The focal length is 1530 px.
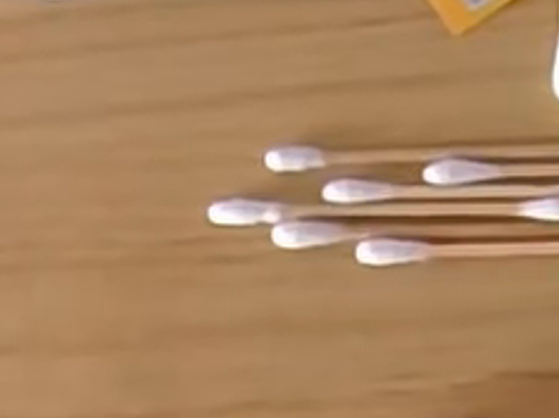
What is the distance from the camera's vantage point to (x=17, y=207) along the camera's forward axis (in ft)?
0.970

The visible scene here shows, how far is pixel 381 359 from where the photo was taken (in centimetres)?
29.3

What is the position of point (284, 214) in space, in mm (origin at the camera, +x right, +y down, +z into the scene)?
(1, 1, 293)

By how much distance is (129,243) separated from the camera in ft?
0.965

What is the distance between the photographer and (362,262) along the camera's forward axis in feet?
0.960

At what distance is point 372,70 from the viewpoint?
300mm

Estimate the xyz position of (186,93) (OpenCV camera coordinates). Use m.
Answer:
(-0.018, -0.022, 0.298)

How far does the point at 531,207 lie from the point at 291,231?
4.7 cm

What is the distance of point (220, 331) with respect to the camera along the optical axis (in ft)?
0.960

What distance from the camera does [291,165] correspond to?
29.6cm

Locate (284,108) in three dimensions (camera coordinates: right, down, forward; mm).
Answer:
(1, -20, 298)

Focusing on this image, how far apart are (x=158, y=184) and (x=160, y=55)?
0.026m

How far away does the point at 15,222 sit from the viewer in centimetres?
29.5

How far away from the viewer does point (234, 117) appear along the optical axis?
0.297 meters

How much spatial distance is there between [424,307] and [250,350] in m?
0.034

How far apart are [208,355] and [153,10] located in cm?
6.9

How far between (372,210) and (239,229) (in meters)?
0.026
